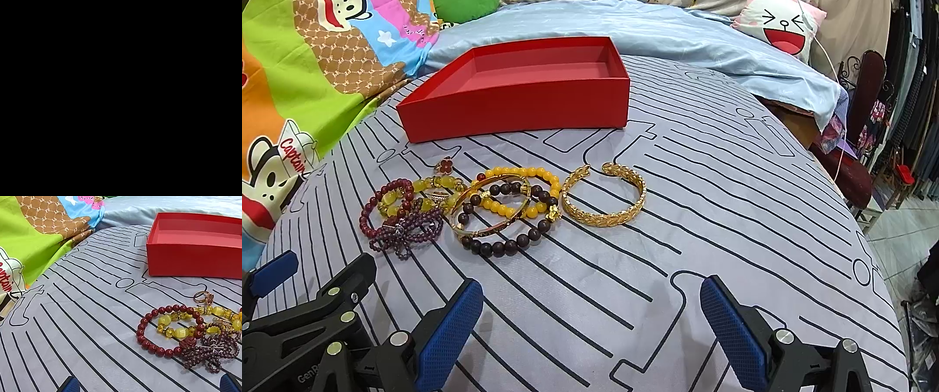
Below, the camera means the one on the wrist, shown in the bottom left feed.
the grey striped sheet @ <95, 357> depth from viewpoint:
16 centimeters
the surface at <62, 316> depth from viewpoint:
22 centimeters
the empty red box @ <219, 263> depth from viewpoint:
21 centimeters
